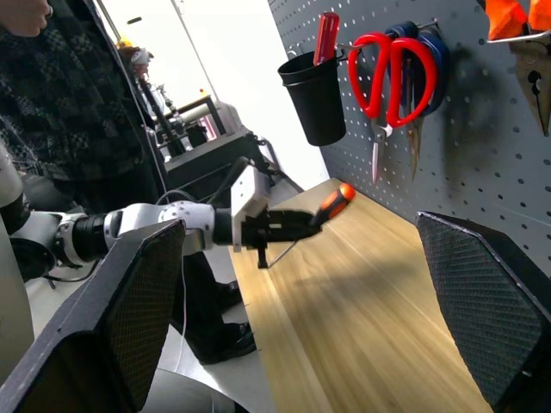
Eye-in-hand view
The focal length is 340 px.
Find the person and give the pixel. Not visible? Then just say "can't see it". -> (60, 86)
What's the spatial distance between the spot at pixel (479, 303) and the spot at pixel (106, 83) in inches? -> 39.4
